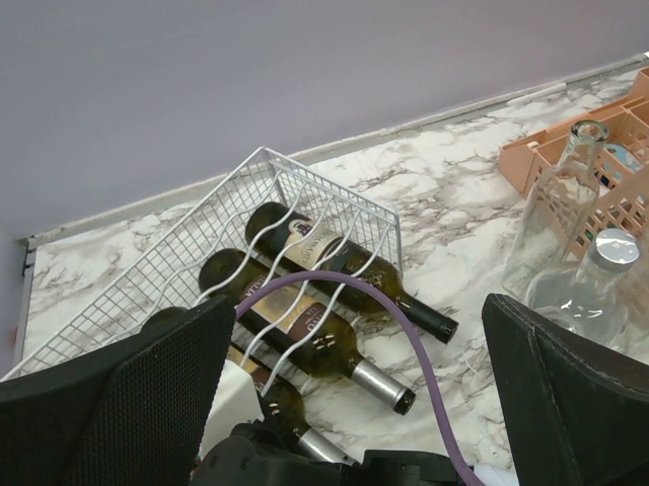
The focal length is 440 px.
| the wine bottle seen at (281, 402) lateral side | Left. |
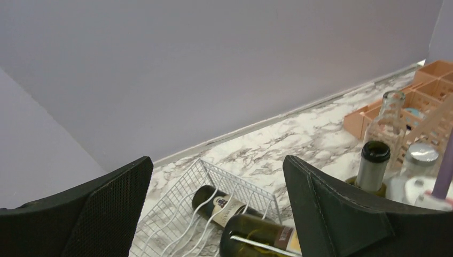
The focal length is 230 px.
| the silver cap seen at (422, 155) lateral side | Right. |
